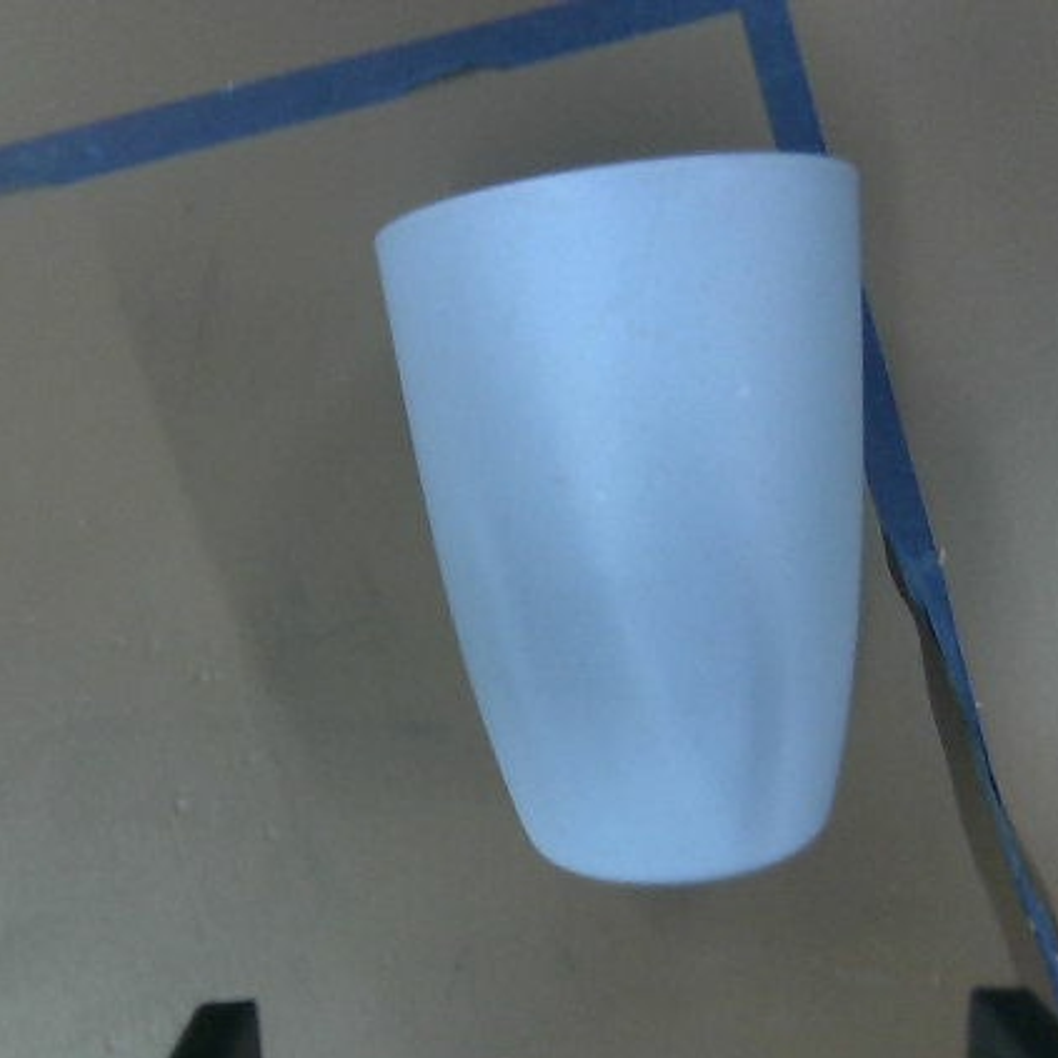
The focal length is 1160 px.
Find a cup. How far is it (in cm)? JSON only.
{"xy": [629, 501], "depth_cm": 17.5}
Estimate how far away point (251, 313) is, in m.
0.228
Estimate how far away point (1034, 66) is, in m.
0.241
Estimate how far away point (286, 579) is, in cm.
23.0
